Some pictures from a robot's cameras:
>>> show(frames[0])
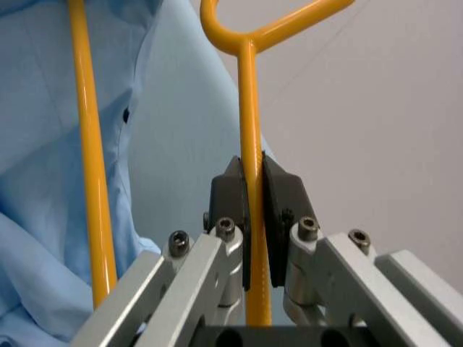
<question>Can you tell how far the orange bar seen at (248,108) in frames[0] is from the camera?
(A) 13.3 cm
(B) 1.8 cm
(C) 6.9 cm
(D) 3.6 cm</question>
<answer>A</answer>
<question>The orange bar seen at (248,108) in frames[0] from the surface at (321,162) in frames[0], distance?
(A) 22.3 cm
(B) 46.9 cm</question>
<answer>B</answer>
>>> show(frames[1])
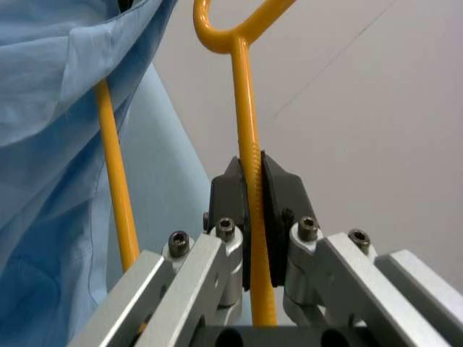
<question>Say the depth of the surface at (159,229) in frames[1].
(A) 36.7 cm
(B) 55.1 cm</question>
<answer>B</answer>
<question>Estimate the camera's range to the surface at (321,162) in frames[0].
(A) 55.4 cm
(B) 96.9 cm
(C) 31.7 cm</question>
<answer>A</answer>
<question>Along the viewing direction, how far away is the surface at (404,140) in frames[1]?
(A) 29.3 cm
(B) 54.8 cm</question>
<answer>B</answer>
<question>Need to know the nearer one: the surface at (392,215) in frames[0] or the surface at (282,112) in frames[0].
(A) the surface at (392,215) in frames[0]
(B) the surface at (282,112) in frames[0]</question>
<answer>A</answer>
